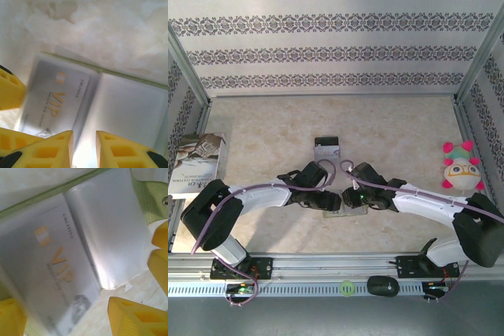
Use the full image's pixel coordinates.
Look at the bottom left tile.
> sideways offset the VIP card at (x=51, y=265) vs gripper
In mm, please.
Left by 11 millimetres
